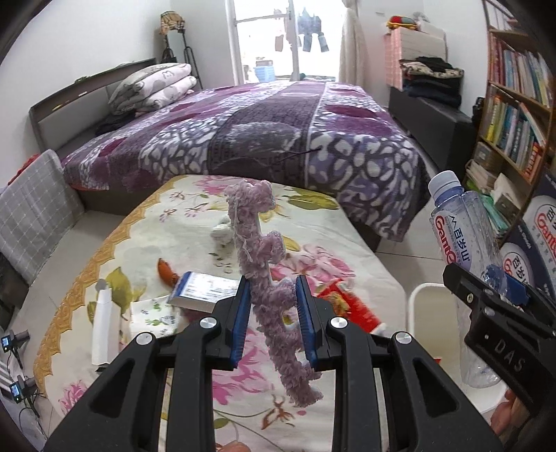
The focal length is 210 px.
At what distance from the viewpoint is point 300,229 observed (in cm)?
37.3

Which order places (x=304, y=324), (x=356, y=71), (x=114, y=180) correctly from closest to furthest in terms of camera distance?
(x=304, y=324) → (x=114, y=180) → (x=356, y=71)

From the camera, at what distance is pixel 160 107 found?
1.265m

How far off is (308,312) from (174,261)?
1.045ft

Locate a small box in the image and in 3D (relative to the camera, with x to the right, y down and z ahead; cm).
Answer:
(205, 290), at (-9.1, 8.0, 26.7)

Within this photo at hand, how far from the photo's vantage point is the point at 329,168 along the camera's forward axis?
1.514ft

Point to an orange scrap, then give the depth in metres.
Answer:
[166,270], 0.311 metres

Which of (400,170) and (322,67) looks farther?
(322,67)

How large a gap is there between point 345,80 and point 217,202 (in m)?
2.163

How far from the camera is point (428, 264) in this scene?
23.10 inches

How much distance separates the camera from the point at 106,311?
0.771ft

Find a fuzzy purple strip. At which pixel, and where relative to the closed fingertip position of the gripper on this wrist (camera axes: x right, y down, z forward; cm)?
[257, 250], offset (-0.9, -2.4, -1.5)

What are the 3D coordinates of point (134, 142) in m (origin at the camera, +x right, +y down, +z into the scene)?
(-0.545, -0.342, 0.655)

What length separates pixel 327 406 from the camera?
0.577ft

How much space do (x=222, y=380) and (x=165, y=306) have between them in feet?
0.419

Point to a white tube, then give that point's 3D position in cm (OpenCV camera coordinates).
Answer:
(103, 327), at (-25.3, 14.3, 21.7)

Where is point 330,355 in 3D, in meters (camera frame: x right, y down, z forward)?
(0.020, 0.044, 0.064)

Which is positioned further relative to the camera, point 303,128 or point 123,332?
point 303,128

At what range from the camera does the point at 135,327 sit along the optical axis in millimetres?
208

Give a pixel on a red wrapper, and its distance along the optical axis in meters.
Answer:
(351, 305), 0.225 meters

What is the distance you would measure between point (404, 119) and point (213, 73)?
7.271 feet

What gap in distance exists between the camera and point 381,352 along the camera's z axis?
6.3 centimetres
